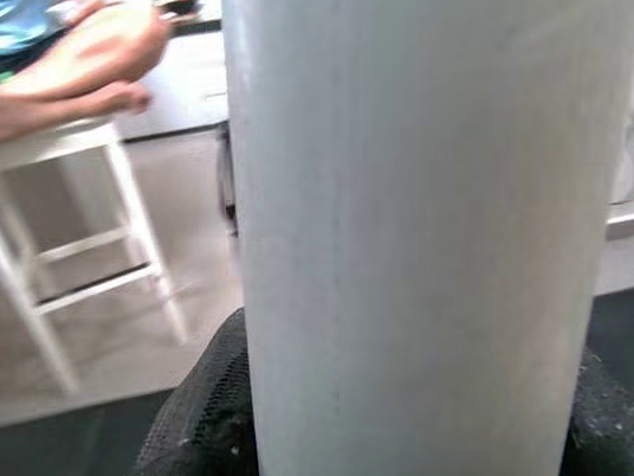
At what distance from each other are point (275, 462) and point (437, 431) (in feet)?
0.063

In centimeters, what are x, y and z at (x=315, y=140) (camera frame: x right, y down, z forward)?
(0.0, -0.9, 4.6)

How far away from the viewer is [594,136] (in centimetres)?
4.5

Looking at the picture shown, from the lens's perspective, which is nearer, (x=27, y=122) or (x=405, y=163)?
(x=405, y=163)

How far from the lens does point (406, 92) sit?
0.137 feet

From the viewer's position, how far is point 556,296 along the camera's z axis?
50mm

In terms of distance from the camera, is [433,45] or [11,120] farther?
[11,120]

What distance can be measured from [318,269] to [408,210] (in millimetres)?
11

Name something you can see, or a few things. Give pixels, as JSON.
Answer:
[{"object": "seated person", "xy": [44, 56]}]

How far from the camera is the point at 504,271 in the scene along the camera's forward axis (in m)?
0.047

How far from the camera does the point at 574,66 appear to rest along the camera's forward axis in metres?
0.042

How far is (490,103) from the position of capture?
1.64 inches

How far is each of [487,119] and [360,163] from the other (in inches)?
0.47

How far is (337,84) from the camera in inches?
1.70

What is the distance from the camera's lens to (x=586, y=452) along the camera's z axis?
0.056m

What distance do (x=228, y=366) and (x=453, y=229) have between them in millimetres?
38

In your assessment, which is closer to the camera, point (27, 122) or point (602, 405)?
point (602, 405)

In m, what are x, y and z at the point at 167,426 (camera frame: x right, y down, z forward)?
(-0.019, 0.024, 0.061)
